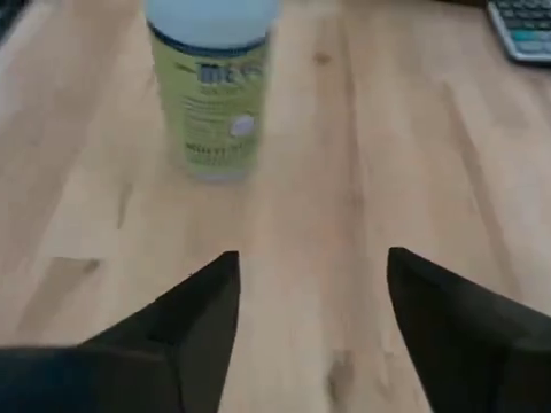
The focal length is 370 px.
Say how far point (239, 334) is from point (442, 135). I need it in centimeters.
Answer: 25 cm or so.
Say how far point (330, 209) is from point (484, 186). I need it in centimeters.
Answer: 14 cm or so.
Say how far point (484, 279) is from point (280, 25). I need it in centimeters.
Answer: 31 cm or so.
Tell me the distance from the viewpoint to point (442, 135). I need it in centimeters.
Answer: The depth is 33 cm.
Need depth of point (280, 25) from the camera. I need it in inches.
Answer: Roughly 15 in.
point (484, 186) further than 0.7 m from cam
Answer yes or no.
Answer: No
